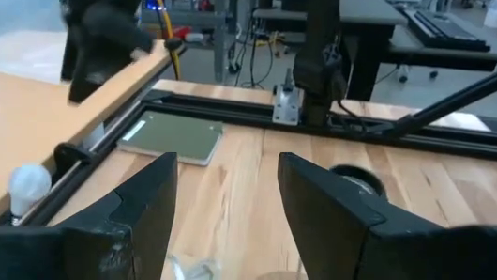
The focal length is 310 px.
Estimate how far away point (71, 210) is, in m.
0.43
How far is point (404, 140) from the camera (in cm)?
55.9
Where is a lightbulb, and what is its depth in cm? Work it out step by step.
Location: (29, 185)
Endpoints: (12, 173), (36, 200)
Span in the image = sqrt((36 - 12)^2 + (200 - 173)^2) = 36 px
True span ≈ 5.3 cm
Depth = focal length * true span / span in the image = 310 * 5.3 / 36 = 45.6 cm
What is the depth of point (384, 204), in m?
0.07
